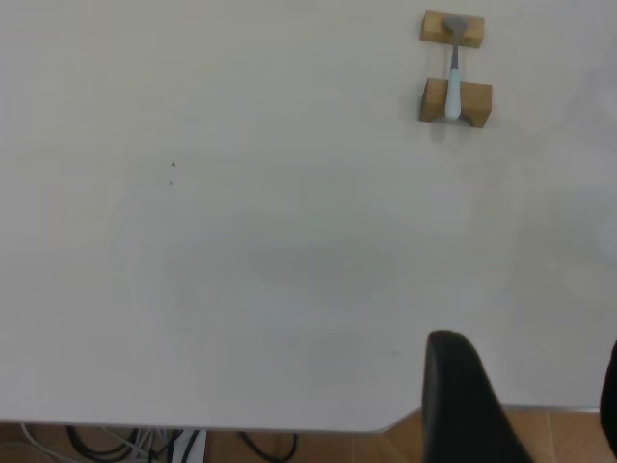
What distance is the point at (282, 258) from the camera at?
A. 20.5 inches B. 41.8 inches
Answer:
A. 20.5 inches
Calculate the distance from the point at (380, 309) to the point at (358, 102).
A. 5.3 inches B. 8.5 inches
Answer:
B. 8.5 inches
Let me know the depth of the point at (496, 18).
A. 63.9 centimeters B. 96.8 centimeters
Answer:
A. 63.9 centimeters
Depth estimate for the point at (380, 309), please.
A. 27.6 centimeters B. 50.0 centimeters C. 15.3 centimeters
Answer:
B. 50.0 centimeters
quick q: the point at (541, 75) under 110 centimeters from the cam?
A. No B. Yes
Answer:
B. Yes
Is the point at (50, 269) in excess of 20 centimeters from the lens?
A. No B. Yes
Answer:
B. Yes
